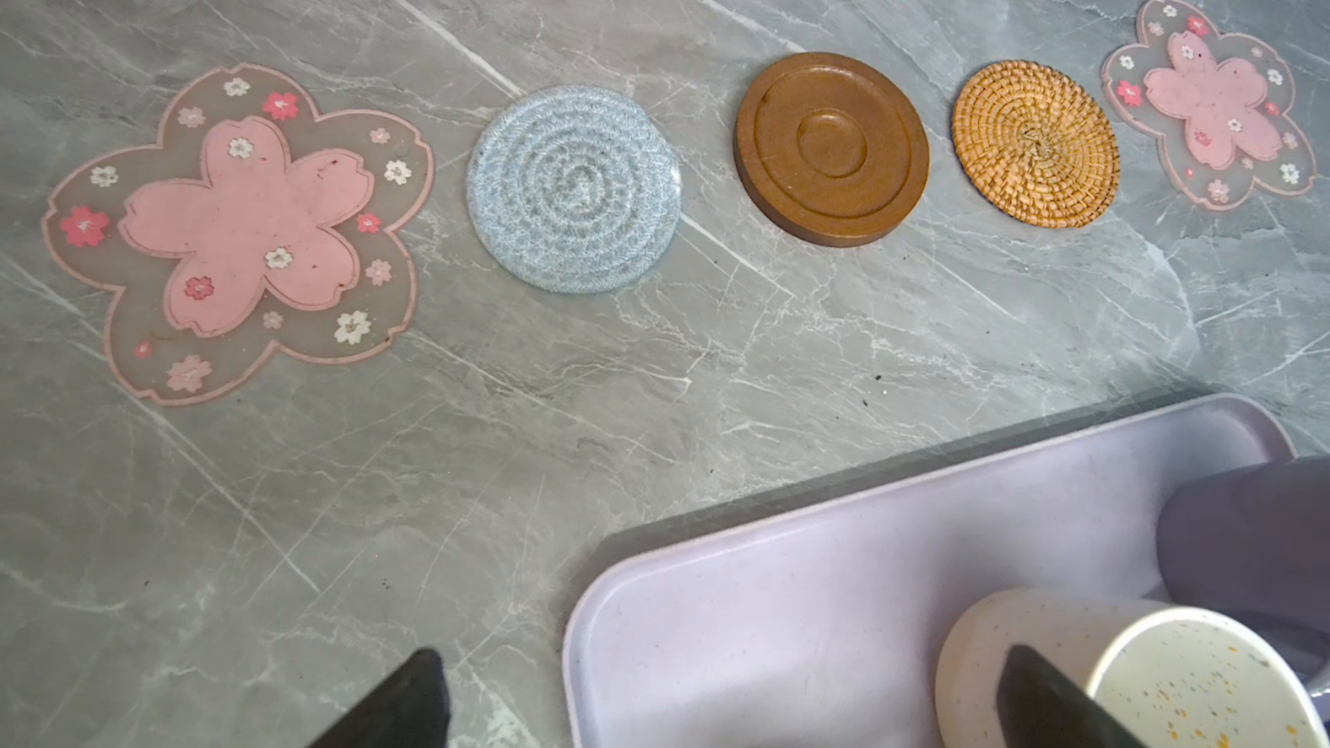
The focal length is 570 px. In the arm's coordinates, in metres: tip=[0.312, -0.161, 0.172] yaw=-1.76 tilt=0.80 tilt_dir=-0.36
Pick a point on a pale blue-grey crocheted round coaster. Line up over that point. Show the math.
Pale blue-grey crocheted round coaster: pixel (573, 169)
Where the gripper would land: (656, 608)
Offset right in the image ≈ -0.049 m
Offset up in the image ≈ 0.191 m
Image right, in the arm's axes = (cos(yaw), sin(yaw)) = (cos(-1.76), sin(-1.76)) = (-0.188, -0.982)
Image up, in the arm's axes = (-sin(yaw), cos(yaw)) = (0.982, -0.188)
Move = offset right × image right + offset up × image up = -0.049 × (-0.188, -0.982) + 0.191 × (0.982, -0.188) = (0.197, 0.012) m
New position = tip + move = (0.312, -0.161) + (0.197, 0.012) = (0.509, -0.149) m
Distance to move = √(0.197² + 0.012²) = 0.197 m
Lined up before the move (within 0.02 m)? 0.197 ≥ 0.02, so no
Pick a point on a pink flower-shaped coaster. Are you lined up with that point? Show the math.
Pink flower-shaped coaster: pixel (235, 225)
Where the gripper would land: (656, 608)
Offset right in the image ≈ -0.194 m
Offset up in the image ≈ 0.152 m
Image right, in the arm's axes = (cos(yaw), sin(yaw)) = (cos(-1.76), sin(-1.76)) = (-0.188, -0.982)
Image up, in the arm's axes = (-sin(yaw), cos(yaw)) = (0.982, -0.188)
Move = offset right × image right + offset up × image up = -0.194 × (-0.188, -0.982) + 0.152 × (0.982, -0.188) = (0.186, 0.162) m
New position = tip + move = (0.312, -0.161) + (0.186, 0.162) = (0.498, 0.001) m
Distance to move = √(0.186² + 0.162²) = 0.247 m
Lined up (within 0.02 m)? 0.247 ≥ 0.02, so no
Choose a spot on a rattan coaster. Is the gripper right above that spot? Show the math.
Rattan coaster: pixel (1035, 141)
Where the gripper would land: (656, 608)
Offset right in the image ≈ 0.217 m
Offset up in the image ≈ 0.240 m
Image right, in the arm's axes = (cos(yaw), sin(yaw)) = (cos(-1.76), sin(-1.76)) = (-0.188, -0.982)
Image up, in the arm's axes = (-sin(yaw), cos(yaw)) = (0.982, -0.188)
Move = offset right × image right + offset up × image up = 0.217 × (-0.188, -0.982) + 0.240 × (0.982, -0.188) = (0.195, -0.258) m
New position = tip + move = (0.312, -0.161) + (0.195, -0.258) = (0.507, -0.419) m
Distance to move = √(0.195² + (-0.258)²) = 0.323 m
Lined up (within 0.02 m)? 0.323 ≥ 0.02, so no
